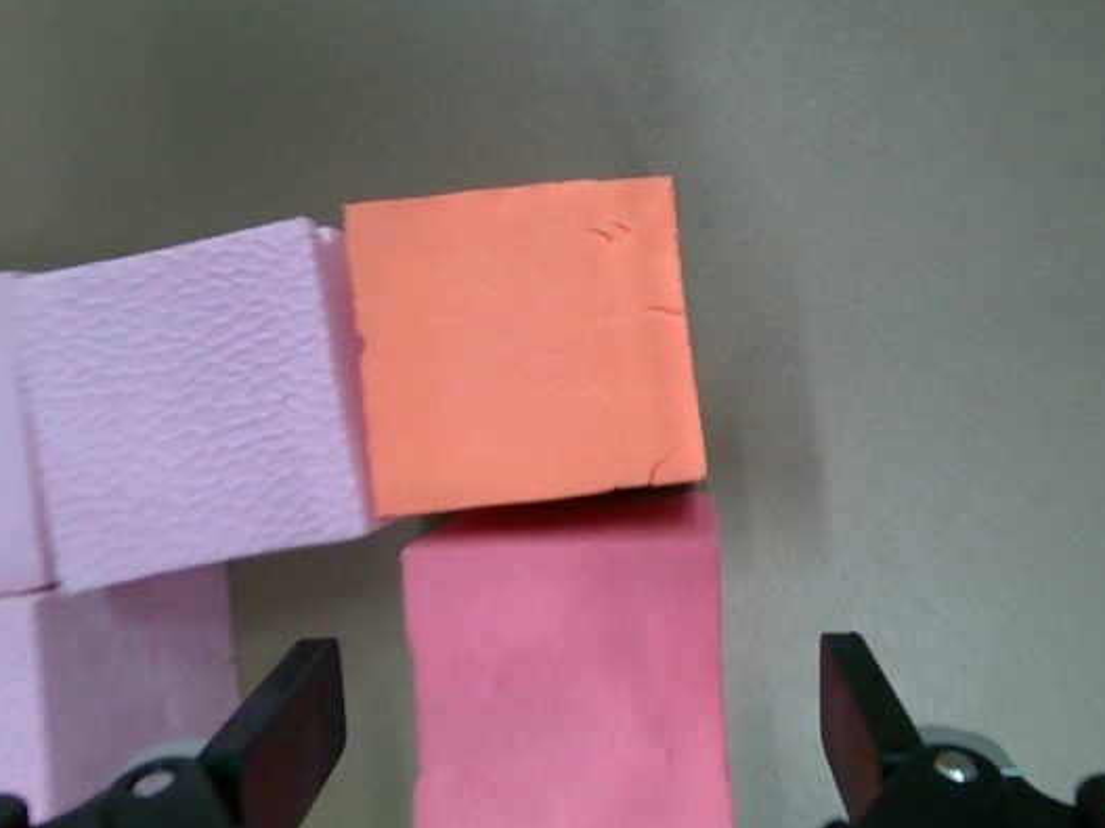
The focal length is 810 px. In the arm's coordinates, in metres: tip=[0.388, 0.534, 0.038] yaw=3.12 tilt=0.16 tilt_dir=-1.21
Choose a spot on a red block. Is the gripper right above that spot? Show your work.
Red block: at (569, 682)
Spot straight below the gripper: (582, 644)
Gap right in the image: about 0.001 m
Gap up in the image: about 0.001 m
Image right, in the arm's axes = (cos(yaw), sin(yaw)) = (cos(3.12), sin(3.12)) = (-1.000, 0.022)
Image up, in the arm's axes = (-sin(yaw), cos(yaw)) = (-0.022, -1.000)
Move = gap right * image right + gap up * image up = 0.001 * (-1.000, 0.022) + 0.001 * (-0.022, -1.000) = (-0.001, -0.001) m
Goal = tip + move = (0.388, 0.534) + (-0.001, -0.001) = (0.387, 0.533) m
Length of the move = sqrt((-0.001)^2 + (-0.001)^2) = 0.001 m
Lined up (within 0.02 m)? 0.001 < 0.02, so yes
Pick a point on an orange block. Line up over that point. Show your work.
Orange block: at (523, 346)
Spot straight below the gripper: (582, 644)
Gap right in the image: about -0.008 m
Gap up in the image: about 0.060 m
Image right, in the arm's axes = (cos(yaw), sin(yaw)) = (cos(3.12), sin(3.12)) = (-1.000, 0.022)
Image up, in the arm's axes = (-sin(yaw), cos(yaw)) = (-0.022, -1.000)
Move = gap right * image right + gap up * image up = -0.008 * (-1.000, 0.022) + 0.060 * (-0.022, -1.000) = (0.007, -0.060) m
Goal = tip + move = (0.388, 0.534) + (0.007, -0.060) = (0.395, 0.474) m
Length of the move = sqrt(0.007^2 + (-0.060)^2) = 0.060 m
Already lined up (within 0.02 m)? 0.060 >= 0.02, so no
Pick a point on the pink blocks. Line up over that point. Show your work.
Pink blocks: at (191, 409)
Spot straight below the gripper: (582, 644)
Gap right in the image: about -0.069 m
Gap up in the image: about 0.050 m
Image right, in the arm's axes = (cos(yaw), sin(yaw)) = (cos(3.12), sin(3.12)) = (-1.000, 0.022)
Image up, in the arm's axes = (-sin(yaw), cos(yaw)) = (-0.022, -1.000)
Move = gap right * image right + gap up * image up = -0.069 * (-1.000, 0.022) + 0.050 * (-0.022, -1.000) = (0.068, -0.052) m
Goal = tip + move = (0.388, 0.534) + (0.068, -0.052) = (0.456, 0.482) m
Length of the move = sqrt(0.068^2 + (-0.052)^2) = 0.086 m
Already lined up (within 0.02 m)? 0.086 >= 0.02, so no
